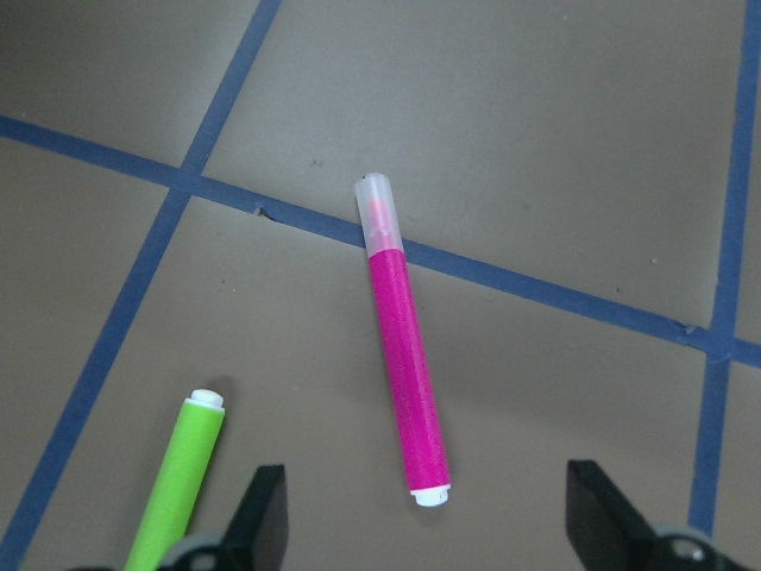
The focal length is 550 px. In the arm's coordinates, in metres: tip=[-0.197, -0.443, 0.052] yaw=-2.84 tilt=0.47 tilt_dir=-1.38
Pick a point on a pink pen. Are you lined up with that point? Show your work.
Pink pen: at (423, 452)
Where the gripper would land: (409, 486)
Offset right in the picture ≈ 0.006 m
Offset up in the picture ≈ 0.012 m
Picture right, in the arm's axes = (cos(yaw), sin(yaw)) = (cos(-2.84), sin(-2.84)) = (-0.955, -0.297)
Picture up, in the arm's axes = (-sin(yaw), cos(yaw)) = (0.297, -0.955)
Move = offset right × picture right + offset up × picture up = 0.006 × (-0.955, -0.297) + 0.012 × (0.297, -0.955) = (-0.002, -0.013) m
New position = tip + move = (-0.197, -0.443) + (-0.002, -0.013) = (-0.199, -0.456) m
Distance to move = √((-0.002)² + (-0.013)²) = 0.013 m
Lined up (within 0.02 m)? 0.013 < 0.02, so yes
